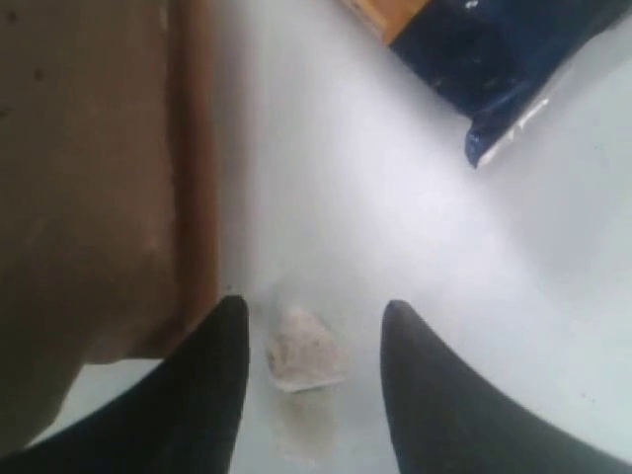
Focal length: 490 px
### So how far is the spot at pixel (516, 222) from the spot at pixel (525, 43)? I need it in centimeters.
Just about 4.9 centimeters.

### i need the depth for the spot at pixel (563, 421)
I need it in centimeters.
Roughly 14.0 centimeters.

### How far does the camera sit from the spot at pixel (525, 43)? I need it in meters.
Maybe 0.104 meters.

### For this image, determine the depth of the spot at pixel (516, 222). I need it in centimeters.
Roughly 13.3 centimeters from the viewpoint.

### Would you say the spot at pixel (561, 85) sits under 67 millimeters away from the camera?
no

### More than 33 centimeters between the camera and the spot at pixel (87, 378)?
no

